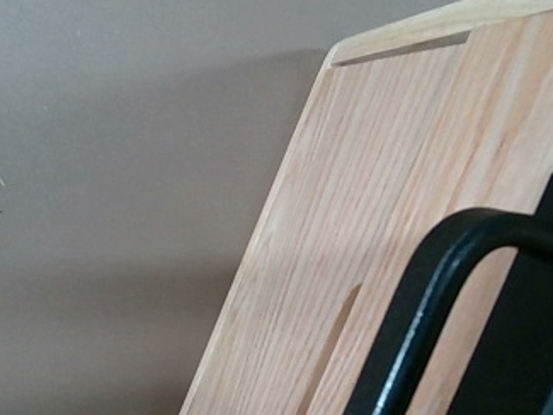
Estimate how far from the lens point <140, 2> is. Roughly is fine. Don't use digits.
thirty-five centimetres

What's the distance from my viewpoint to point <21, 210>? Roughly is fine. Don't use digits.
thirty-four centimetres

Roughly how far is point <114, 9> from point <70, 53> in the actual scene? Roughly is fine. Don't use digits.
three centimetres

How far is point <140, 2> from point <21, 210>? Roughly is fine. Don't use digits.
thirteen centimetres

